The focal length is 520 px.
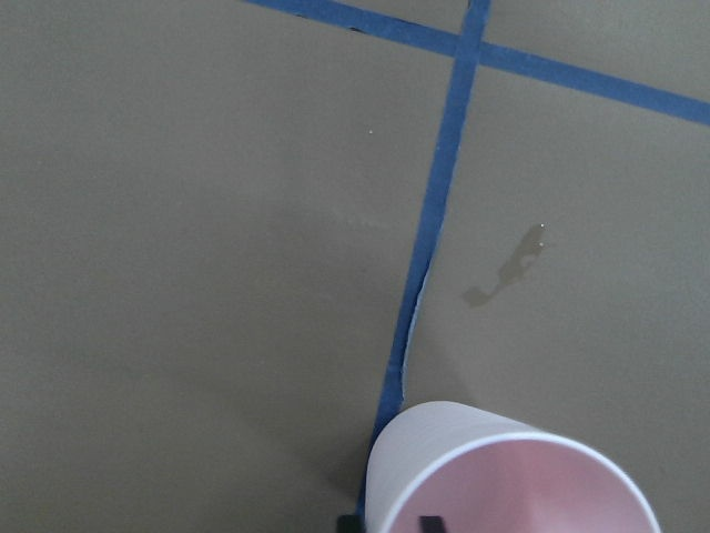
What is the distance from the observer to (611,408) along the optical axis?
0.714 feet

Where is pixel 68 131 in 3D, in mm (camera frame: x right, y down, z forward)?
(-113, -54, 202)

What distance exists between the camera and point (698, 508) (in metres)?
0.22

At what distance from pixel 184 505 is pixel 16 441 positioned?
0.226 ft

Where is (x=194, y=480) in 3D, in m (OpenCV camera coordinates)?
(-0.063, 0.083, 0.202)

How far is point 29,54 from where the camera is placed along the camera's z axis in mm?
202

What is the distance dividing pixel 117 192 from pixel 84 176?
0.01 metres

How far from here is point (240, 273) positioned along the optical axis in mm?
206

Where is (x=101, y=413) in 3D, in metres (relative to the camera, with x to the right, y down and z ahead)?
(-0.099, 0.056, 0.200)

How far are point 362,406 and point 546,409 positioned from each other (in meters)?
0.08

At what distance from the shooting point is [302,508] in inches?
8.09

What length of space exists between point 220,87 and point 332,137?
0.05m

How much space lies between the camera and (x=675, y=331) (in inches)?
8.71

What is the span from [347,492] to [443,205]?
0.402 feet

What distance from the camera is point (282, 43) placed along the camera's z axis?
21.1cm

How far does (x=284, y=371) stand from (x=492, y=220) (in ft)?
0.35

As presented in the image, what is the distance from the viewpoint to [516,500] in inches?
8.13

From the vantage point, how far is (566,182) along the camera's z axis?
0.22 metres
